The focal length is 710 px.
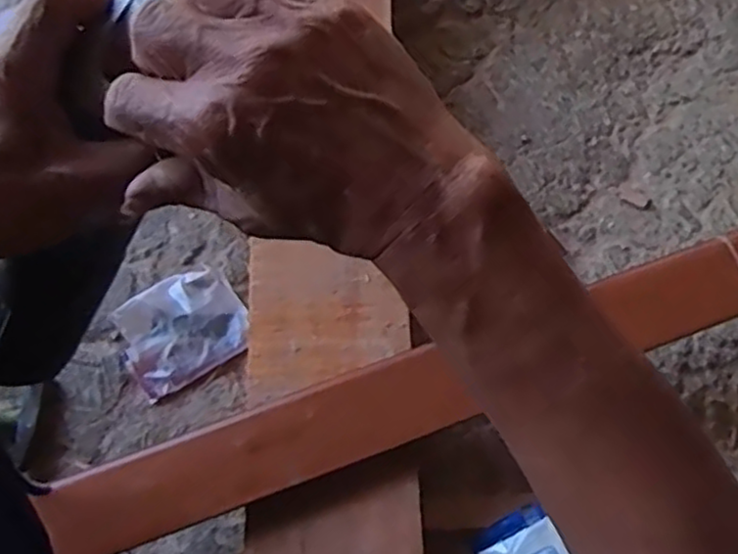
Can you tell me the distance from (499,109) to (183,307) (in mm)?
423

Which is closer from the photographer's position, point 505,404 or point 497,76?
point 505,404

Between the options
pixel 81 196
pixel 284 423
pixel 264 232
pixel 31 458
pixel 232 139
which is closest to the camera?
pixel 232 139

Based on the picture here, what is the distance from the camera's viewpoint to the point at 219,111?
0.808 feet

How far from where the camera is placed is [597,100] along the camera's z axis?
2.728ft

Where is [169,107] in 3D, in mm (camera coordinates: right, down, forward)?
(-72, -61, 255)

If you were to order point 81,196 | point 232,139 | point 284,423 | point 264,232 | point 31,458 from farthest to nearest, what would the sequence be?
point 31,458 > point 284,423 > point 81,196 > point 264,232 > point 232,139

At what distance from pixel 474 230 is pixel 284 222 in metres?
0.07

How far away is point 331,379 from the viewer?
2.099 feet

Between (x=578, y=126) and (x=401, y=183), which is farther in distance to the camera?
(x=578, y=126)

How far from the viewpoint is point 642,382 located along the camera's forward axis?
0.859 feet

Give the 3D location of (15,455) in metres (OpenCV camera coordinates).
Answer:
(-0.345, 0.174, 0.691)

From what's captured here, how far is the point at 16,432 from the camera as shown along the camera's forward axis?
691 millimetres

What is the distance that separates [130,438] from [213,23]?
0.54 meters

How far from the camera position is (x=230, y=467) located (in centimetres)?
60.4

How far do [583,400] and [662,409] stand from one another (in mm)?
29

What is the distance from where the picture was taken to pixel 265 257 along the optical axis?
690mm

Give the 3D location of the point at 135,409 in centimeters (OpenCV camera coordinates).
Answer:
(-23.5, 13.3, 71.2)

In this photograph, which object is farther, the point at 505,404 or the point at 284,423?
the point at 284,423

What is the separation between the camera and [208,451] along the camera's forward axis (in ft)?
1.99

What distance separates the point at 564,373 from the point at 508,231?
57 millimetres

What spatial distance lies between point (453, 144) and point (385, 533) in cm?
43.2

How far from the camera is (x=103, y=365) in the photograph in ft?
2.38
